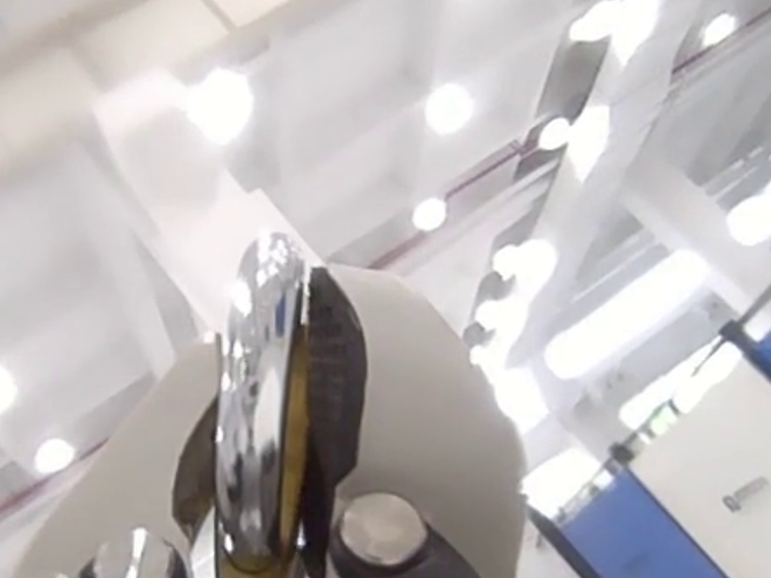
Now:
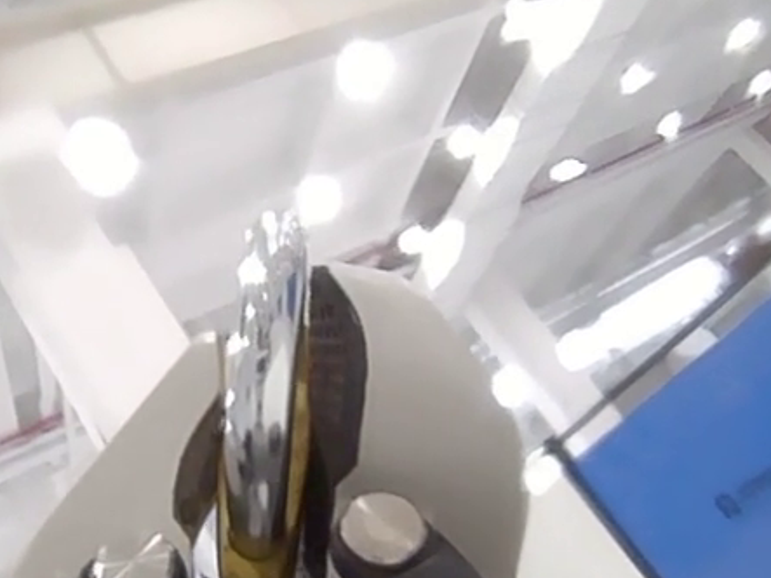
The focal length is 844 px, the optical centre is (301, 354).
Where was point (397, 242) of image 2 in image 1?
[538, 140]
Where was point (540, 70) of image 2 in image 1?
out of view
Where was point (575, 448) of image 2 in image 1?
[758, 329]
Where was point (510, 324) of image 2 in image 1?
[675, 205]
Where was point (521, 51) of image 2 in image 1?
out of view
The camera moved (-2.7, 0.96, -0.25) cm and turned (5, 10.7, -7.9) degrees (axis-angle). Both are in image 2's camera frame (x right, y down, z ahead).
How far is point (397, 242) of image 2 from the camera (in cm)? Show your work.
Same point in image 1: (538, 140)
Lens distortion: small
Without the rotation = (538, 140) rotated by (-5, -10.7, 7.9) degrees = (393, 245)
Parallax in x = 393 - 397 = -4 px, too small to triangulate
Depth ≈ 625.7 cm
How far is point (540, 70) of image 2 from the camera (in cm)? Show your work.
Same point in image 1: out of view, so can't triangulate
Depth ≈ 505.0 cm
